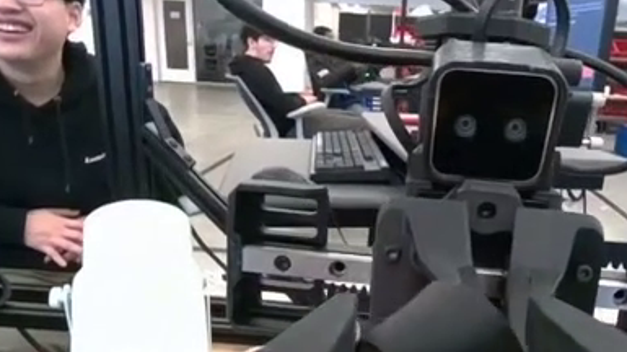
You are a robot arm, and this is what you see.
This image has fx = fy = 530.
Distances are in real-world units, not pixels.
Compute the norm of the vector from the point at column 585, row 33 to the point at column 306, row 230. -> 75.7 centimetres
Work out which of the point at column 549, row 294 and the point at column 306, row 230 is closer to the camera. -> the point at column 549, row 294
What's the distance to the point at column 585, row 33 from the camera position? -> 78.3 centimetres
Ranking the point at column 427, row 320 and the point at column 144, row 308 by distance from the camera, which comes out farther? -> the point at column 144, row 308
